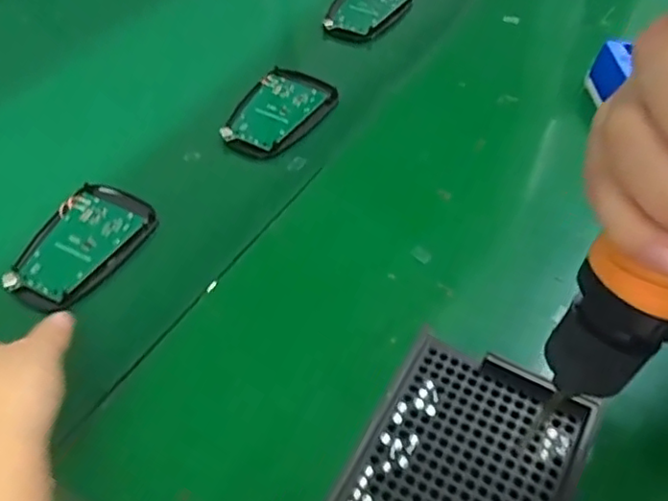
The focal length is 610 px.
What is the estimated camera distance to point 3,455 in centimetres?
20.6

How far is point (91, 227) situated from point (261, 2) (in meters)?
0.65

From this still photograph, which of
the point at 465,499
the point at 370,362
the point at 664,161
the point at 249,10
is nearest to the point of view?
the point at 664,161

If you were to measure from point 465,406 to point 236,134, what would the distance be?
0.25m

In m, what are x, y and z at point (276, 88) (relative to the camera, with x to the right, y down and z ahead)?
(-0.046, -0.129, 0.482)

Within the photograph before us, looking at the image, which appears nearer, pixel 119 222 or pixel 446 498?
pixel 446 498

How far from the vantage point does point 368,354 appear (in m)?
0.36

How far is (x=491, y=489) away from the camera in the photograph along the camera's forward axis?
0.28 m

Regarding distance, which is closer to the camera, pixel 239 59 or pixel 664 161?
pixel 664 161

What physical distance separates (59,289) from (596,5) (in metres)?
0.52

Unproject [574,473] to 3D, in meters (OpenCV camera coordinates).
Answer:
(0.108, 0.101, 0.283)

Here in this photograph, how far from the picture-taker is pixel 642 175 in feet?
0.49

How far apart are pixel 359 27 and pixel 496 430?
373mm

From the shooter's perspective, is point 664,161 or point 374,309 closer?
point 664,161

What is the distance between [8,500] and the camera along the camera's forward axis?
19.3cm

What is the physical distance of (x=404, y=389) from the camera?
1.014 feet

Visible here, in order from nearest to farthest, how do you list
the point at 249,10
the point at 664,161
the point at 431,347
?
the point at 664,161 < the point at 431,347 < the point at 249,10

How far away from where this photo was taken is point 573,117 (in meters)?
0.47

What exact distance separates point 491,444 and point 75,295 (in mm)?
249

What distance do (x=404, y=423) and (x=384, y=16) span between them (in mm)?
387

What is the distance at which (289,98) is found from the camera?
0.48 metres

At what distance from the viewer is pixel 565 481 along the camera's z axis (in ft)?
0.93

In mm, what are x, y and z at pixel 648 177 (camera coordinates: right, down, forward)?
(74, -17, 149)
